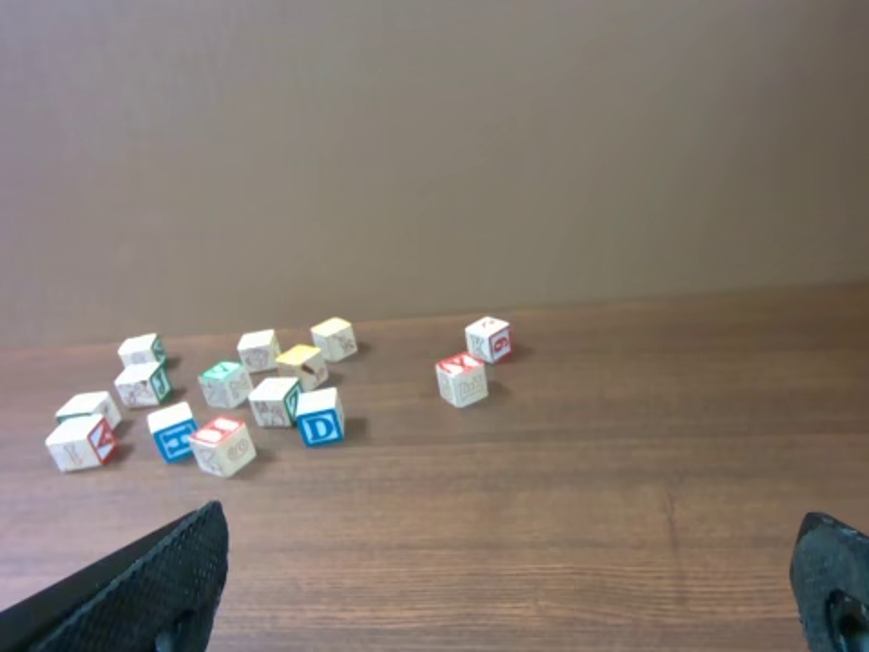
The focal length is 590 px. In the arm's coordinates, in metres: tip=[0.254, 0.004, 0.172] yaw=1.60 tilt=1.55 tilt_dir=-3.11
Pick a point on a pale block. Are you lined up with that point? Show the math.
Pale block: at (276, 392)
Going straight down, the gripper lands: below the image
Offset right in the image ≈ -0.204 m
Offset up in the image ≈ 0.325 m
Image right, in the arm's axes = (cos(yaw), sin(yaw)) = (cos(1.60), sin(1.60)) = (-0.029, 1.000)
Image up, in the arm's axes = (-sin(yaw), cos(yaw)) = (-1.000, -0.029)
Move = offset right * image right + offset up * image up = -0.204 * (-0.029, 1.000) + 0.325 * (-1.000, -0.029) = (-0.319, -0.213) m
Goal = tip + move = (0.254, 0.004) + (-0.319, -0.213) = (-0.065, -0.209) m
Distance to move = sqrt((-0.319)^2 + (-0.213)^2) = 0.384 m
Lined up (within 0.02 m)? 0.384 >= 0.02, so no
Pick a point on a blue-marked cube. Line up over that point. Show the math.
Blue-marked cube: at (321, 408)
Going straight down, the gripper lands: below the image
Offset right in the image ≈ -0.158 m
Offset up in the image ≈ 0.296 m
Image right, in the arm's axes = (cos(yaw), sin(yaw)) = (cos(1.60), sin(1.60)) = (-0.029, 1.000)
Image up, in the arm's axes = (-sin(yaw), cos(yaw)) = (-1.000, -0.029)
Move = offset right * image right + offset up * image up = -0.158 * (-0.029, 1.000) + 0.296 * (-1.000, -0.029) = (-0.291, -0.167) m
Goal = tip + move = (0.254, 0.004) + (-0.291, -0.167) = (-0.037, -0.163) m
Distance to move = sqrt((-0.291)^2 + (-0.167)^2) = 0.336 m
Lined up to begin with (within 0.02 m)? 0.336 >= 0.02, so no
